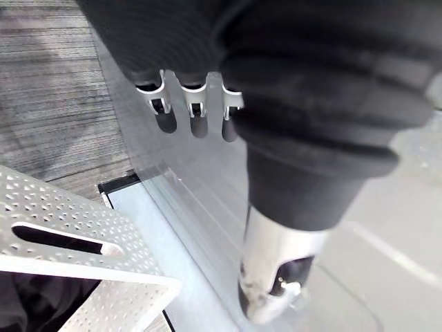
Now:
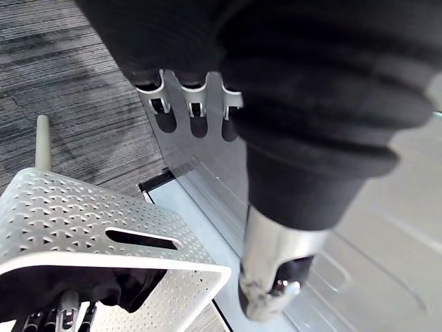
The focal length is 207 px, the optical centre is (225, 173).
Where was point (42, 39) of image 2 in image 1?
[2, 12]
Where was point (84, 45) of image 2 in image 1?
[50, 27]
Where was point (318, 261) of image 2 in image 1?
hidden
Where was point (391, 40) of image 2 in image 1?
on the gripper
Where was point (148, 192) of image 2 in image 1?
[108, 194]
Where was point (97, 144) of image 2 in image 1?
[52, 135]
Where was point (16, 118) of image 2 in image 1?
out of view
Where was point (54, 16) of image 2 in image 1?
out of view
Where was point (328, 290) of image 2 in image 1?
hidden
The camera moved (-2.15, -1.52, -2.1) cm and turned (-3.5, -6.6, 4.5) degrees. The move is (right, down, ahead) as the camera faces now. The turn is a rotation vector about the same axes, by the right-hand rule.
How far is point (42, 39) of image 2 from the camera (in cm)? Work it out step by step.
Same point in image 1: (2, 12)
Lens distortion: too large to triangulate
Depth ≈ 43.4 cm
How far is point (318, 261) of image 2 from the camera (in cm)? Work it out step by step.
Same point in image 1: hidden, so can't triangulate
Depth ≈ 23.9 cm
